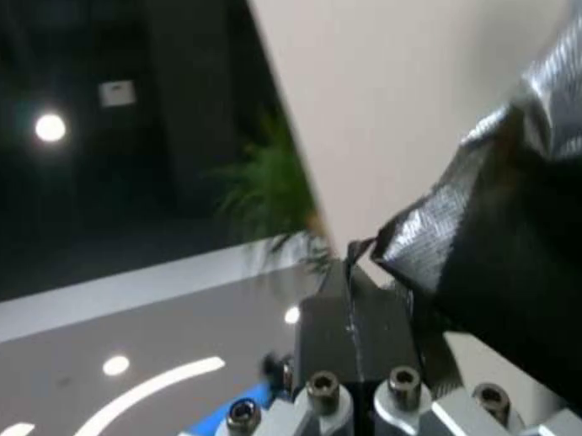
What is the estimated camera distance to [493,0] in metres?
0.287

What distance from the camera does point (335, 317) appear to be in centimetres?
12.1

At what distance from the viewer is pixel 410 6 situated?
0.387m

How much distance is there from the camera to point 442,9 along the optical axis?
0.341 metres
